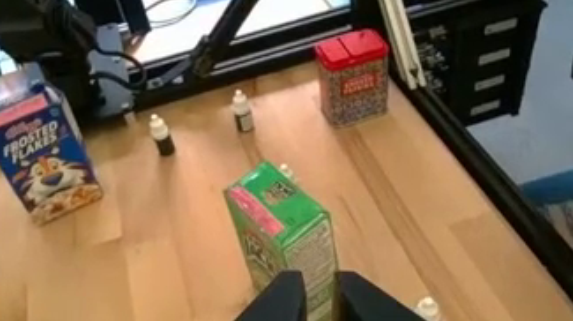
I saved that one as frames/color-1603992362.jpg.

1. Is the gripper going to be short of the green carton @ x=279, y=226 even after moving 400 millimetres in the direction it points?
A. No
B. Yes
A
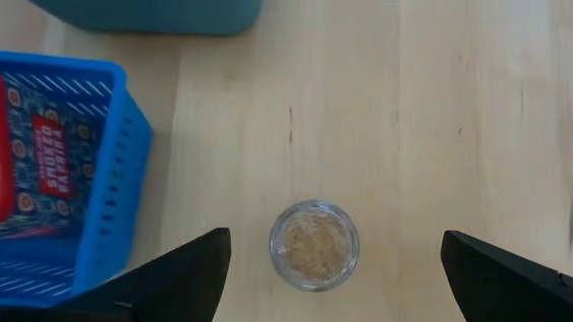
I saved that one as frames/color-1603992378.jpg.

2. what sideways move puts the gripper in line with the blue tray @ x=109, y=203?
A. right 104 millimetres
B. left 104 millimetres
B
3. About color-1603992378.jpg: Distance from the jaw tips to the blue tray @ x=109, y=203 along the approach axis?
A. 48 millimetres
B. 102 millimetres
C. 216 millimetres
A
